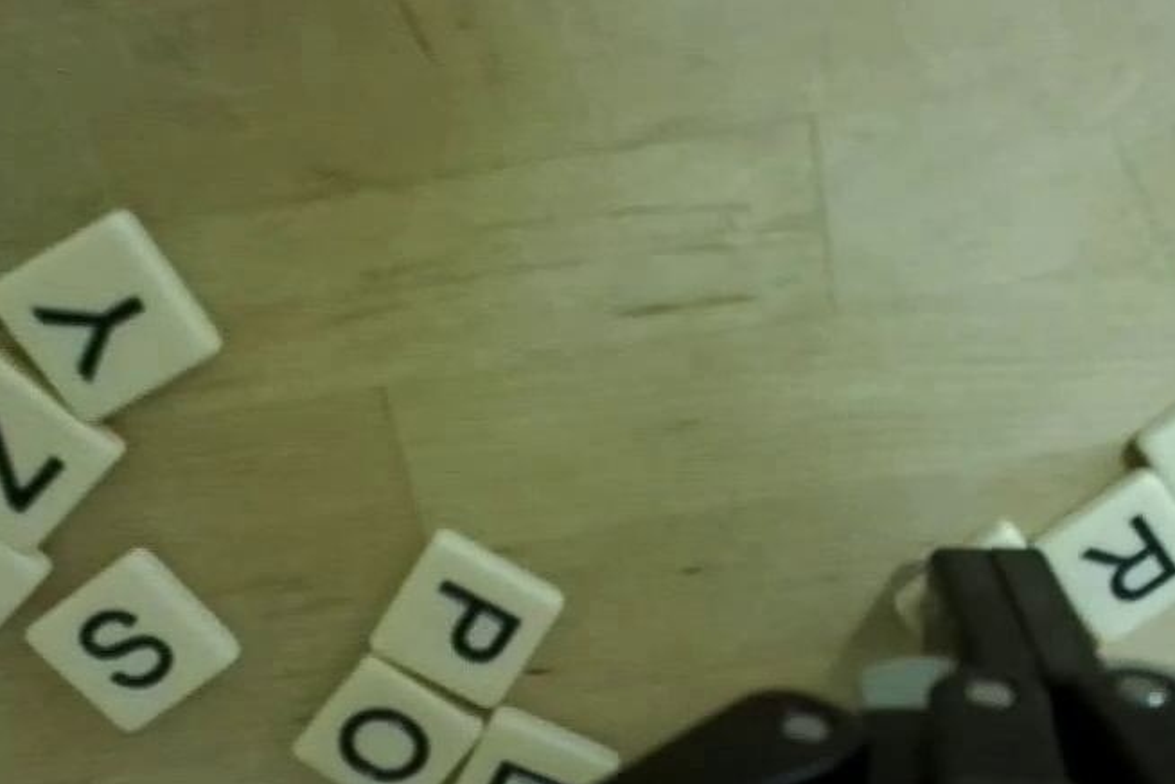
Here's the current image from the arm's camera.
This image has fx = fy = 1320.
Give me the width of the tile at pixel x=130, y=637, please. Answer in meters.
0.019 meters.
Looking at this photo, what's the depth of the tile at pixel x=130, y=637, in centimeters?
16.6 centimeters.
